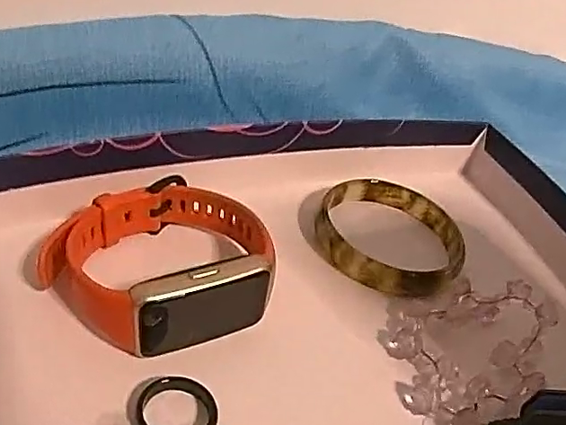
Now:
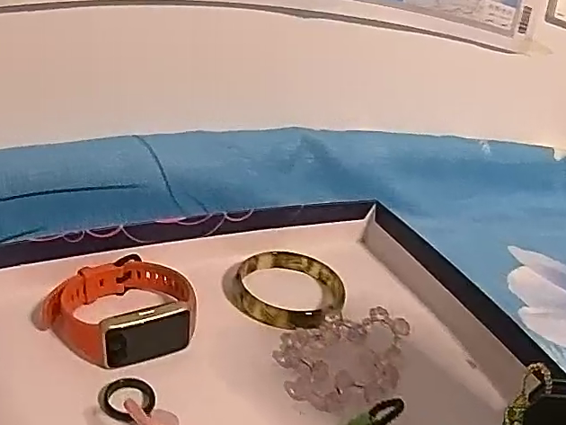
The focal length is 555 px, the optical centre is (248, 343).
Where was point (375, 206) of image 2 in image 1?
[486, 130]
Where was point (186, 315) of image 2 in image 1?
[262, 279]
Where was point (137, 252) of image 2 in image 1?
[180, 173]
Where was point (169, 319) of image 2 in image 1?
[235, 285]
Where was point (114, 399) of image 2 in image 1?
[154, 412]
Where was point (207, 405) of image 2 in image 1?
[291, 416]
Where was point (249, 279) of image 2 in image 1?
[337, 217]
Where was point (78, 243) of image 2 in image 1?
[94, 157]
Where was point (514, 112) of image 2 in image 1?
out of view
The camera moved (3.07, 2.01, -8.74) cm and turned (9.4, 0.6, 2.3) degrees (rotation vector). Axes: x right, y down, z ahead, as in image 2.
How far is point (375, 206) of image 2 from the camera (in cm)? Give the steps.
Same point in image 1: (486, 130)
Lens distortion: too large to triangulate
Depth ≈ 35.0 cm
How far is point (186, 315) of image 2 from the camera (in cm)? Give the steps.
Same point in image 1: (262, 279)
Lens distortion: small
With the camera's turn undone = (262, 279) rotated by (-9.4, -0.6, -2.3) degrees = (255, 370)
Disparity in x = 255 − 186 = 69 px
Pixels from centre = 255 − 248 = 7 px
Depth = (focal length × move right − pixels from centre × move ahead) / disparity = (555 × 3.07 − 7 × (-8.74)) / 69 = (1703.85 − (-61.18)) / 69 = 1765.03 / 69 = 25.6 cm
